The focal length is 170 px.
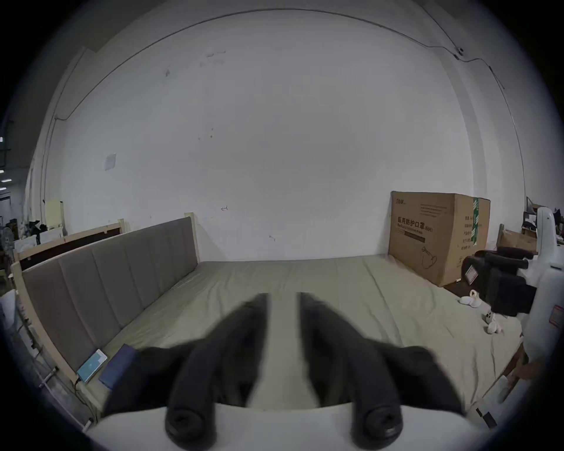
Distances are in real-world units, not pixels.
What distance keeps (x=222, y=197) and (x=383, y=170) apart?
119.0cm

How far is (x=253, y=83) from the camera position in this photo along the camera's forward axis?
943 millimetres

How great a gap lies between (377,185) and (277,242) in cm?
84.5

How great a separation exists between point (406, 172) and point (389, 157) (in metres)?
0.19

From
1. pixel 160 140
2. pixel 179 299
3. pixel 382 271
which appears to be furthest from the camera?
pixel 160 140

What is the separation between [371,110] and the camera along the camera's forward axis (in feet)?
3.10

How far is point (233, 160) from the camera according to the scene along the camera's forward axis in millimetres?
1071

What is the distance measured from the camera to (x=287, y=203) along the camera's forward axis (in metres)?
1.12

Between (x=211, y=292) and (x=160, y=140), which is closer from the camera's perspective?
(x=211, y=292)

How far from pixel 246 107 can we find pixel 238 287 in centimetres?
118.7

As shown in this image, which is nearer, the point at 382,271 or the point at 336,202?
the point at 382,271

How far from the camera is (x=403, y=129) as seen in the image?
0.95 meters

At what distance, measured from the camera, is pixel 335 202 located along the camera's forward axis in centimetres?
110.8

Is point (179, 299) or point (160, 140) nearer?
point (179, 299)

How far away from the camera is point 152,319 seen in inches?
19.06

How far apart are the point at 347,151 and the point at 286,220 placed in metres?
0.65

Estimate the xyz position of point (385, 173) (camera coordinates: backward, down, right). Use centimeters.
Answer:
(-105.2, -39.1, 76.7)

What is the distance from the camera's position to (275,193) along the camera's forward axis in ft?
3.63

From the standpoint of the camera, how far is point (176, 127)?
1014 mm

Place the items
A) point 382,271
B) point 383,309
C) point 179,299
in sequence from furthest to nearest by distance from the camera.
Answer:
point 382,271
point 179,299
point 383,309

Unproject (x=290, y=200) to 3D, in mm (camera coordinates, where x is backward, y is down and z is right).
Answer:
(-1115, -170, 56)

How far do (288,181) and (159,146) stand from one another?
44.05 inches

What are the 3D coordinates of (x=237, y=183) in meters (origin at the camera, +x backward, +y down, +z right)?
(-1.101, -0.293, -0.306)
